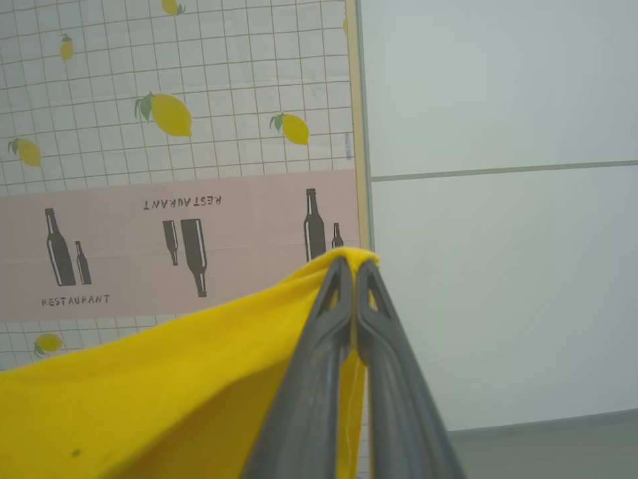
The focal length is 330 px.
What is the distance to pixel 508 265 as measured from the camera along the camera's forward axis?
85.0 cm

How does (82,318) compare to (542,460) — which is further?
(542,460)

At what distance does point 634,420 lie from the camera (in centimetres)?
97.0

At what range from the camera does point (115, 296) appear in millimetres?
785

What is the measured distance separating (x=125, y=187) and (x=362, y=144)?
20.91 inches

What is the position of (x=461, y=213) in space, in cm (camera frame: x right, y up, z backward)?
(36.6, 6.6, -81.2)

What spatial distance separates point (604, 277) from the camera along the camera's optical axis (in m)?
0.839

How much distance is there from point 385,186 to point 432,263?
237 millimetres

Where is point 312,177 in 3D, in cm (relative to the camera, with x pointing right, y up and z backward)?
(-1.3, 14.0, -73.8)

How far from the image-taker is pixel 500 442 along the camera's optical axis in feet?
3.249

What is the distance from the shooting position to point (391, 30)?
732 mm

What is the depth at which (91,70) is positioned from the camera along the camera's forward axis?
2.316 feet

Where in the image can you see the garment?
(150, 392)

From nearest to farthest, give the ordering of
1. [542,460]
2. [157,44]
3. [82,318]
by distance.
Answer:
[157,44], [82,318], [542,460]

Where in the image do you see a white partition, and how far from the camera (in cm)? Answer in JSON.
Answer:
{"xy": [549, 200], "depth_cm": 79.7}

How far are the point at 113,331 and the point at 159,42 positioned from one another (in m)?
0.652

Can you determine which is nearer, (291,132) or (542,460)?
(291,132)

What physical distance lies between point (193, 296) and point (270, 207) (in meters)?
0.275

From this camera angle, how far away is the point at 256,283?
77.5 centimetres
